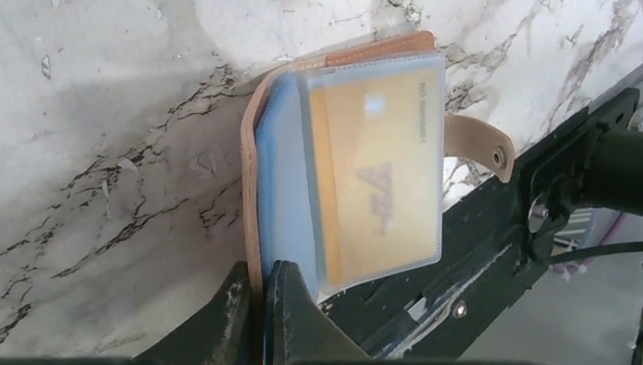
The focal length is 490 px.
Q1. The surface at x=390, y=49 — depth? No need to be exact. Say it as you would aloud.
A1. twenty-one centimetres

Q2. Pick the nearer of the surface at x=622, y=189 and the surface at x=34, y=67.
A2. the surface at x=34, y=67

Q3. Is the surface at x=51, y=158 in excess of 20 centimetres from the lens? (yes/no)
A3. no

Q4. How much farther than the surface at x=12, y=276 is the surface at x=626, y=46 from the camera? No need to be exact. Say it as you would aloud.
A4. thirty centimetres

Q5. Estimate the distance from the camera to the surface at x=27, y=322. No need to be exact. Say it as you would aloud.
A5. fourteen centimetres

